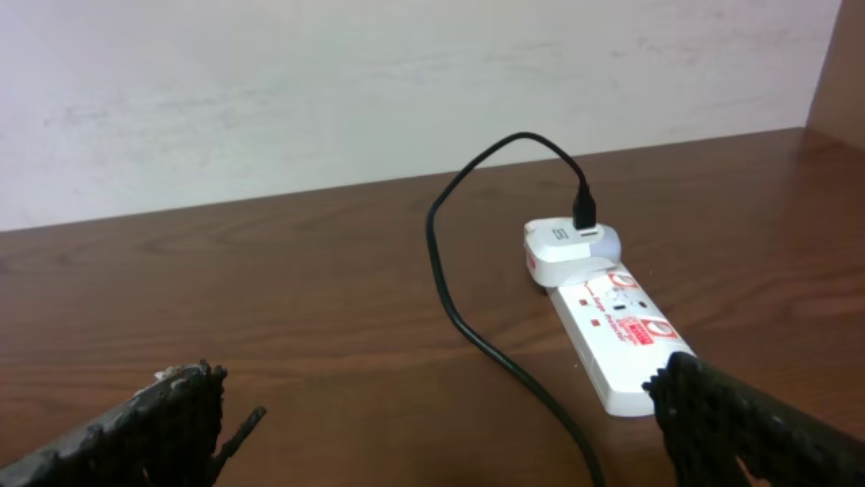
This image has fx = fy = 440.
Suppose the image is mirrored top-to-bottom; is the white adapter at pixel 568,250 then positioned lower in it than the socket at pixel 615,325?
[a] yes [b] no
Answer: a
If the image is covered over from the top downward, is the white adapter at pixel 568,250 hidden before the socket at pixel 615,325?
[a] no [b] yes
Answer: b
